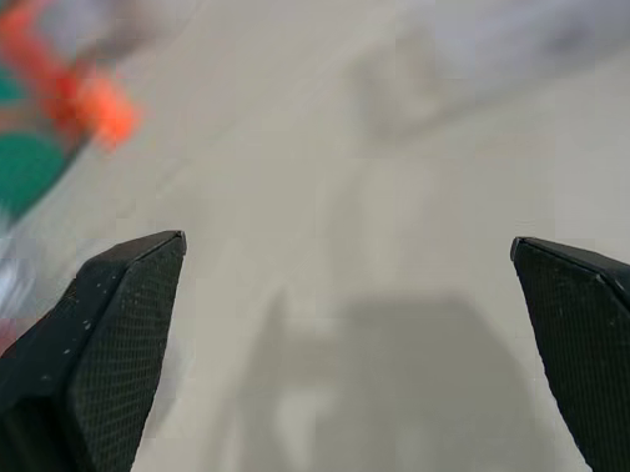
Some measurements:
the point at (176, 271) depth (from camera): 0.10 m
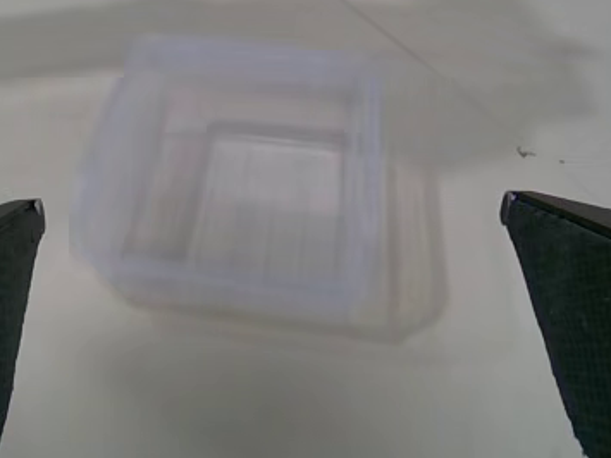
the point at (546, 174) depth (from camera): 0.32 m
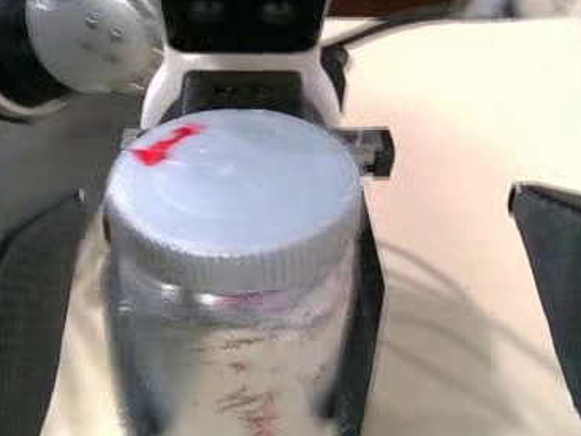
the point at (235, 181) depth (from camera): 0.10 m
